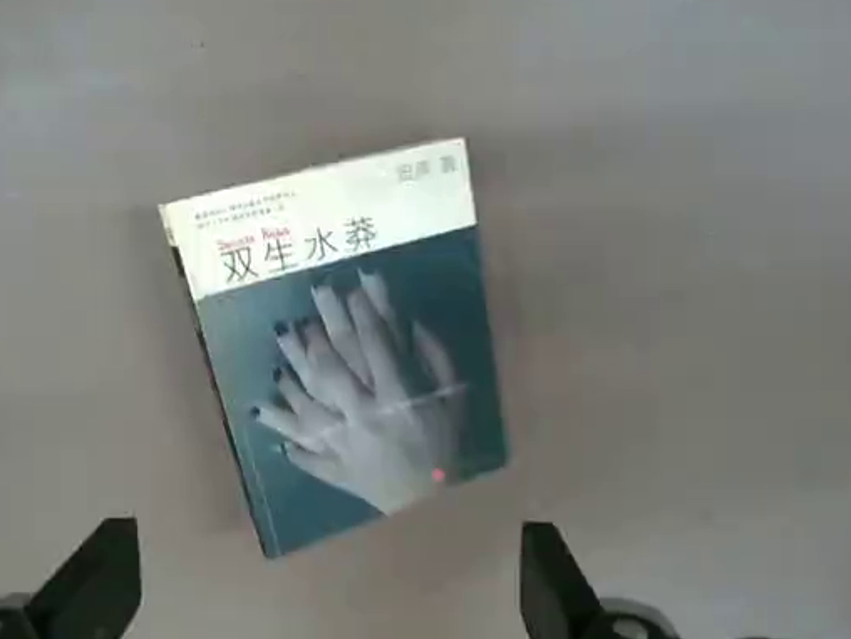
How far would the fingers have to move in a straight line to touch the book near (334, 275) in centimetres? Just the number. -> 21.4
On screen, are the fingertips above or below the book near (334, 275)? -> below
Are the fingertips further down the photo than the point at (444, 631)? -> no
